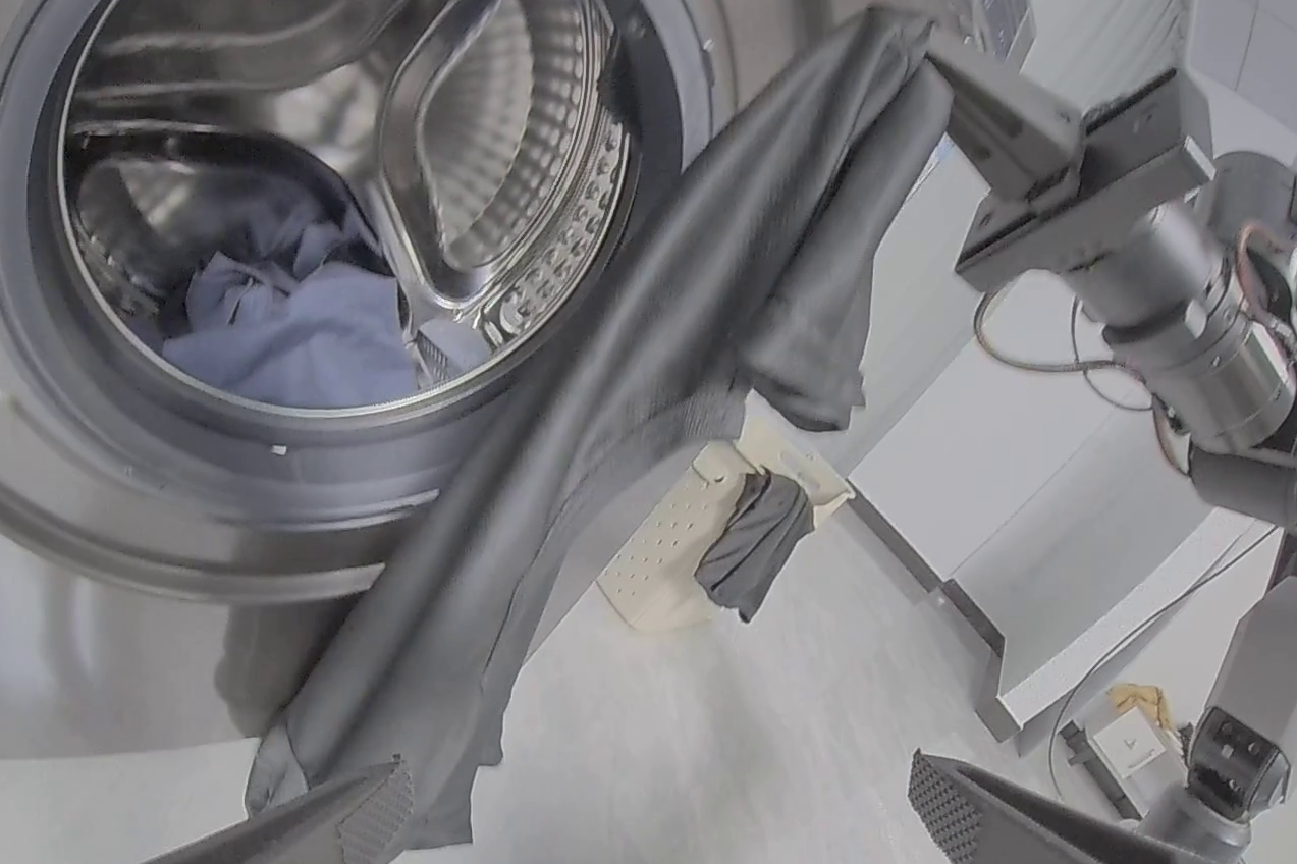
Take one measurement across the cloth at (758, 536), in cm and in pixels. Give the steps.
Physical size ≈ 20.2 cm
Edge pixels: (715, 604), (794, 481)
Apparent size = sqrt((794 - 715)^2 + (604 - 481)^2) = 146 px
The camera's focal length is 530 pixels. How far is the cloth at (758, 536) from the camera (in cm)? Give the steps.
Depth = focal length * physical size / apparent size = 530 * 20.2 / 146 = 73.3 cm
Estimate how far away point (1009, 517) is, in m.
2.110
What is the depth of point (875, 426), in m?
2.295
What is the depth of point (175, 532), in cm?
22.3
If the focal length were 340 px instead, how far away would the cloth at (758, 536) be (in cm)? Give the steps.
Depth = focal length * physical size / apparent size = 340 * 20.2 / 146 = 47.0 cm
